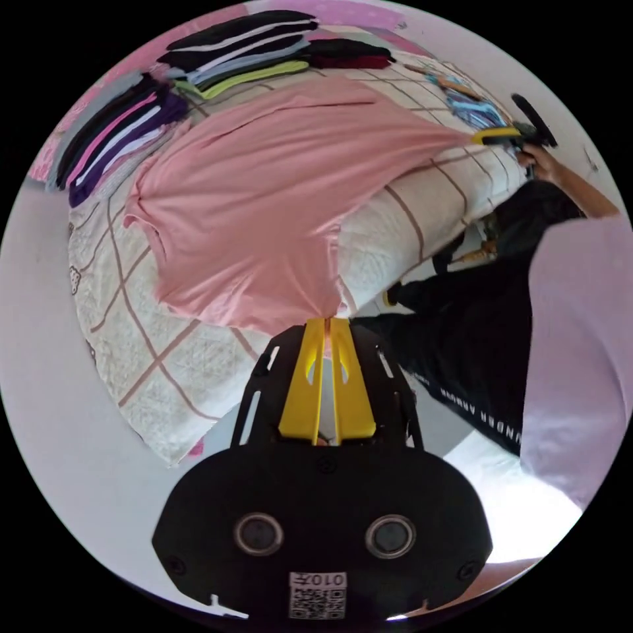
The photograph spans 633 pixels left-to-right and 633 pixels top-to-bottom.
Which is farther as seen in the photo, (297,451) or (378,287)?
(378,287)

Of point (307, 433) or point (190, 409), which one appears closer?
point (307, 433)

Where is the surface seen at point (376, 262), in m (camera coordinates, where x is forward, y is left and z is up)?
(0.330, -0.111, 0.115)

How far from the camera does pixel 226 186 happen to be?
27.6cm

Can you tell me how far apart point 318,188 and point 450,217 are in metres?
0.31

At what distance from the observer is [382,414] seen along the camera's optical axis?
6.5 cm

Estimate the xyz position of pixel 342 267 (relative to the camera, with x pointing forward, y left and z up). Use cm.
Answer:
(32.0, -4.4, 9.9)

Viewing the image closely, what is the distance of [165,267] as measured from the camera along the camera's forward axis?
29.5 centimetres

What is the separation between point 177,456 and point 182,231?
1.812 feet

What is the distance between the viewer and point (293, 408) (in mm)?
69

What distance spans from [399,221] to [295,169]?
0.23m

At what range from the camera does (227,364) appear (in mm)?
327

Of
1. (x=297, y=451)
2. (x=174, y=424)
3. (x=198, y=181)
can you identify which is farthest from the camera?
(x=174, y=424)

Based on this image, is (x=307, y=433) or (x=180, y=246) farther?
(x=180, y=246)

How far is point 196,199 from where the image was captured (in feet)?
0.89

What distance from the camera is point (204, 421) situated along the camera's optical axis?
35.0 centimetres

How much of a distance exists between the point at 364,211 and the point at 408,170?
0.554 feet

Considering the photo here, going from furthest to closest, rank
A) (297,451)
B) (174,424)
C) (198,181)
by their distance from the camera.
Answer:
(174,424), (198,181), (297,451)

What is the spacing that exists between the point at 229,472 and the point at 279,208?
35.8cm

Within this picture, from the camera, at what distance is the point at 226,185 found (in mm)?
276

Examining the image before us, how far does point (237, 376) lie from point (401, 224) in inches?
17.45

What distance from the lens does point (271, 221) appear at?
11.62 inches

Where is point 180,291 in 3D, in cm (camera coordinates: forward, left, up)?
(28.9, 26.0, 5.8)
